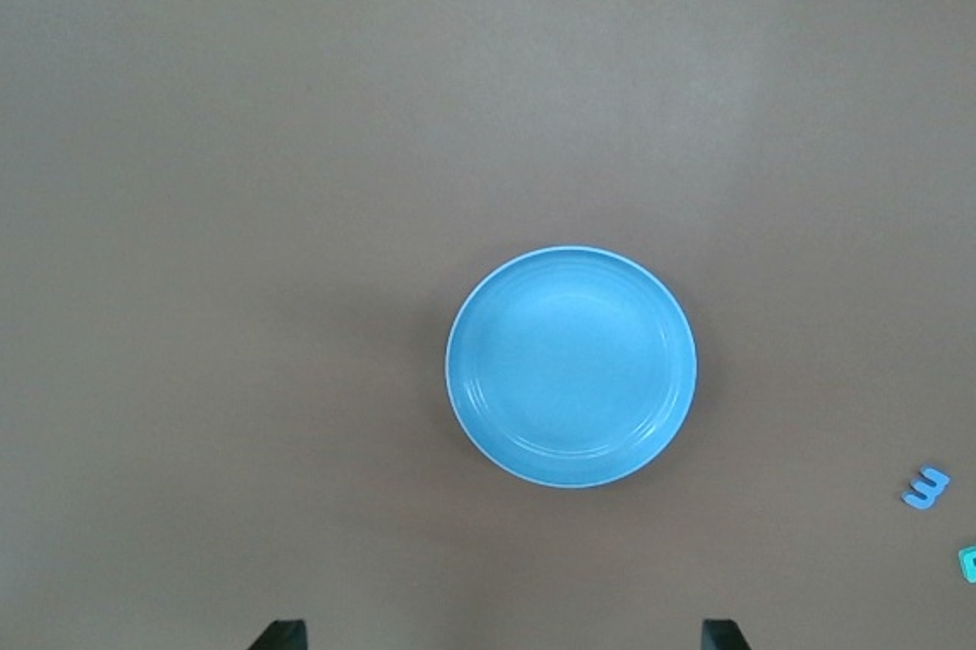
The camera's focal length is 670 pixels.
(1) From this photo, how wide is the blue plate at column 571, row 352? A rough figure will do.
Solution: Around 20 centimeters.
